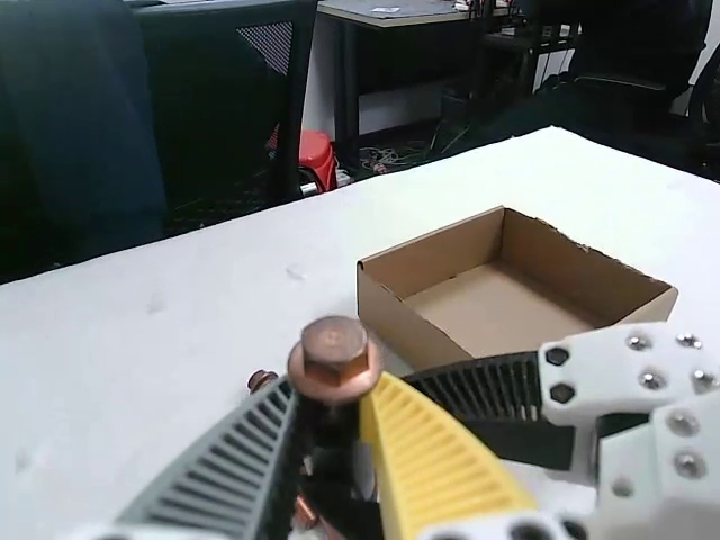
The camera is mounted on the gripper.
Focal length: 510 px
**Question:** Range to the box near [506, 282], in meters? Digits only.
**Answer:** 0.462

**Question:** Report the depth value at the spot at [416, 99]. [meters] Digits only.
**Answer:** 2.605

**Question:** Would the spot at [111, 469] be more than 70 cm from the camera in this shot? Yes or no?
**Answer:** no

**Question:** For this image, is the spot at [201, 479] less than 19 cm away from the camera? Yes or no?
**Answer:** yes

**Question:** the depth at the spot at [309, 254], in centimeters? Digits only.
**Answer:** 51.3

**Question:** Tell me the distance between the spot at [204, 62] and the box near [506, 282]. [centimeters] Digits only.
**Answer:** 47.3

